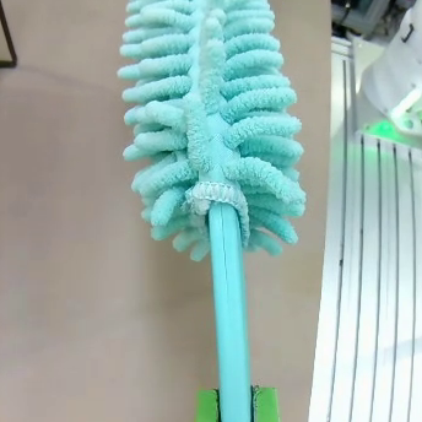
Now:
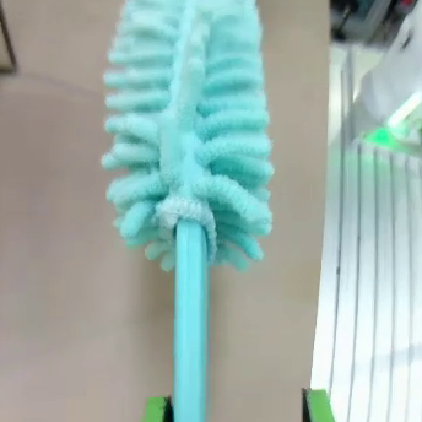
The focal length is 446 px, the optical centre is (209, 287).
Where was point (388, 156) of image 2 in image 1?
[391, 148]
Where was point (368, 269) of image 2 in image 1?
[371, 261]
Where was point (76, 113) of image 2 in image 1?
[76, 106]
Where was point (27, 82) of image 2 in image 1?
[27, 76]
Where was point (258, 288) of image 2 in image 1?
[259, 281]
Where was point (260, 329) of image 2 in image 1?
[262, 322]
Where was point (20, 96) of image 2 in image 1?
[19, 89]
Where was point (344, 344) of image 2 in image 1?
[346, 337]
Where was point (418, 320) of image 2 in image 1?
out of view
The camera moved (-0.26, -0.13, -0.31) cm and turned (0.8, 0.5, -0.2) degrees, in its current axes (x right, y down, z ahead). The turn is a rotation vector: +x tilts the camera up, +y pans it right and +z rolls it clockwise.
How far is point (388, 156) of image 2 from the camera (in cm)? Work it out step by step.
Same point in image 1: (391, 148)
Lens distortion: too large to triangulate
Depth by eye ≈ 68.5 cm
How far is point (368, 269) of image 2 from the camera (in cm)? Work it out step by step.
Same point in image 1: (371, 261)
Lens distortion: too large to triangulate
Depth by eye ≈ 61.7 cm
